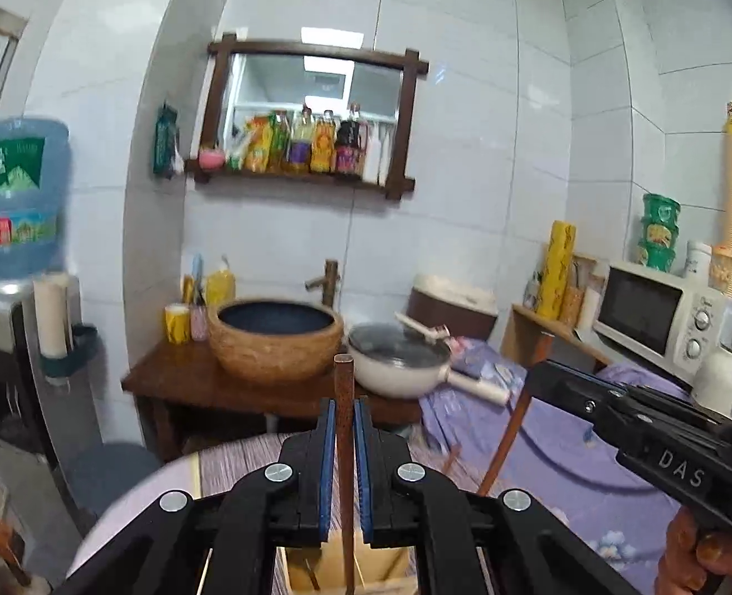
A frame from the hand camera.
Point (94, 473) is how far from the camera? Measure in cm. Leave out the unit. 61.4
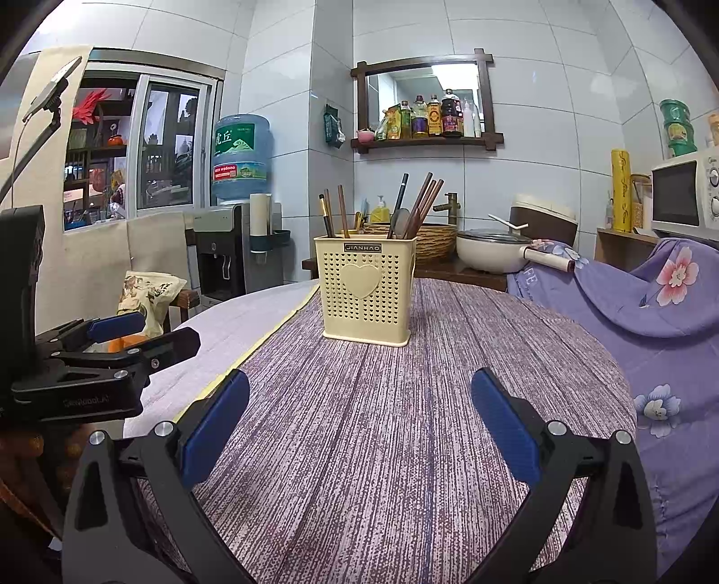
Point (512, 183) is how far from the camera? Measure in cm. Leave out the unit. 107.5
